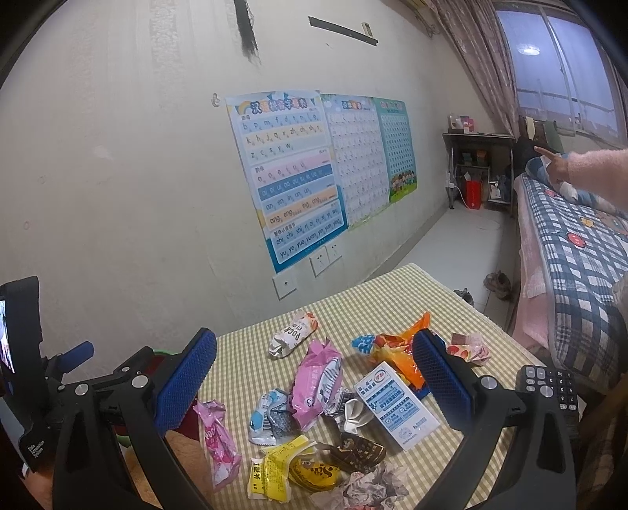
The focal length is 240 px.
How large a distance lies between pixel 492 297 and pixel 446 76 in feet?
7.377

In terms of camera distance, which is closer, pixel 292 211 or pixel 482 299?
pixel 292 211

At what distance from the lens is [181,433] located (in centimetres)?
28.1

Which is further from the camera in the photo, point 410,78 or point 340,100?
point 410,78

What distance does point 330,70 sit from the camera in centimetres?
75.7

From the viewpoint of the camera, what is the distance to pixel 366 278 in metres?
1.216

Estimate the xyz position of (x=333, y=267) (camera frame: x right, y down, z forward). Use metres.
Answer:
(0.082, 0.010, 1.022)

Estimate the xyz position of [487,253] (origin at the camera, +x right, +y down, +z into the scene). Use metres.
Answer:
(1.147, -0.077, 1.301)

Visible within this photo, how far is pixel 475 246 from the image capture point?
1403mm

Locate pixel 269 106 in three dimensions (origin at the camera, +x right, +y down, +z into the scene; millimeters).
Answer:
(-143, -503, 641)

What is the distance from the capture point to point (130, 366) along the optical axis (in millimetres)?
134

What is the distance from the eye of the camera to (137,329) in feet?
1.677

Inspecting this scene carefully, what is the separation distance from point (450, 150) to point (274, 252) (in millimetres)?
2088

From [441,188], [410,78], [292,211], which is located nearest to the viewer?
[292,211]

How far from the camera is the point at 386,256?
1332mm

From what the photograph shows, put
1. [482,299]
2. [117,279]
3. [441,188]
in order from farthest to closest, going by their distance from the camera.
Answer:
[441,188]
[482,299]
[117,279]

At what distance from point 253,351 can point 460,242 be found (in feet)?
5.285

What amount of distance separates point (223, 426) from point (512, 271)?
1527mm

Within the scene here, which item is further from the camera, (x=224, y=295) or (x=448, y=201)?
(x=448, y=201)

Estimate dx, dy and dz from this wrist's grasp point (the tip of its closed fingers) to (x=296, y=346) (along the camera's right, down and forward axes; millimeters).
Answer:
(-35, 117, 304)

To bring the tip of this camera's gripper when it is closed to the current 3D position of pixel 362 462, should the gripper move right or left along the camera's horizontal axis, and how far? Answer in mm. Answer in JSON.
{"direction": "right", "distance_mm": 55}

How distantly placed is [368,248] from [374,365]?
0.874m

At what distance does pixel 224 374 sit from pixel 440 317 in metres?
0.425

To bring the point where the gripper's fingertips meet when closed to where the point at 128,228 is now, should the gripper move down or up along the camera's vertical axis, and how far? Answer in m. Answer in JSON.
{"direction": "up", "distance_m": 0.126}

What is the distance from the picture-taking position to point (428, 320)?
33.6cm

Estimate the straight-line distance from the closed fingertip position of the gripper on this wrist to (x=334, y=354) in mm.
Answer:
219

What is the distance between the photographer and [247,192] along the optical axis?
674 mm
